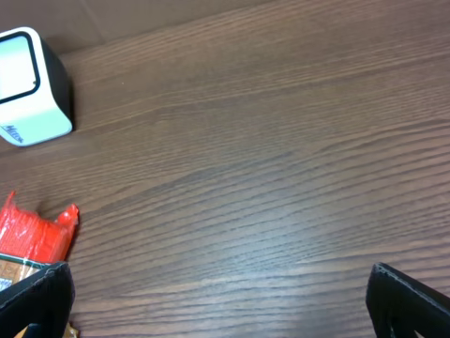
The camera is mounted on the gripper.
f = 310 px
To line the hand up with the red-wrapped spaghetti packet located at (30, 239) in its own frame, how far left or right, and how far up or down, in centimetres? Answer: left: 19.1cm, then down: 12.1cm
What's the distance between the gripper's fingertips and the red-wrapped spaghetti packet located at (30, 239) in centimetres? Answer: 28.5cm
